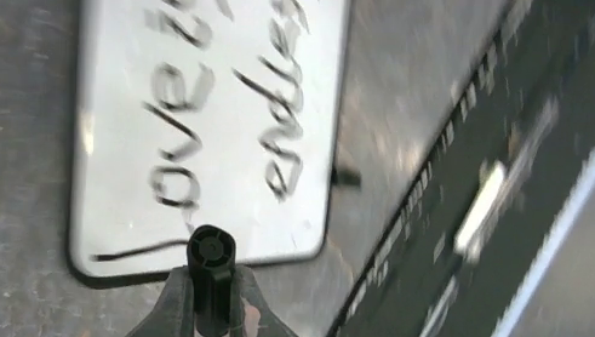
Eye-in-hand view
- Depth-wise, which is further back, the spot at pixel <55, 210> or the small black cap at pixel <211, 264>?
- the spot at pixel <55, 210>
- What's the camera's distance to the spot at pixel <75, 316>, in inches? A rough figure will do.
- 14 in
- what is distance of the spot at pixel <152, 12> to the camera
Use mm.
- 244 mm
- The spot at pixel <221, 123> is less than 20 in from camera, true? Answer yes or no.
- yes
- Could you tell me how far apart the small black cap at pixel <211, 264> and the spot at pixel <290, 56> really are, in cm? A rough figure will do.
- 23 cm
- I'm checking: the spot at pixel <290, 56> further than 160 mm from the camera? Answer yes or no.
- yes
